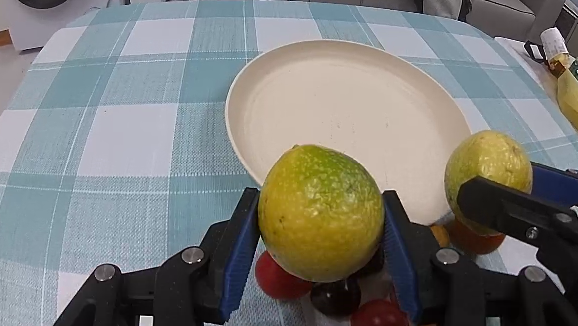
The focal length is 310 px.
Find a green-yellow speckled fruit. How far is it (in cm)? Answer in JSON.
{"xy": [321, 206], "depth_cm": 9.4}
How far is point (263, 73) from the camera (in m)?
0.26
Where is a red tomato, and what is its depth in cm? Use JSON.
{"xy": [379, 325], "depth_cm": 12.2}
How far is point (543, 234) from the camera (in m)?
0.08
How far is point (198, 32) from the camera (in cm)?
31.6
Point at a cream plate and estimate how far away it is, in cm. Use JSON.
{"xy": [357, 100], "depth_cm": 27.1}
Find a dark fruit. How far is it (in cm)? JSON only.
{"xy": [335, 298], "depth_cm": 13.6}
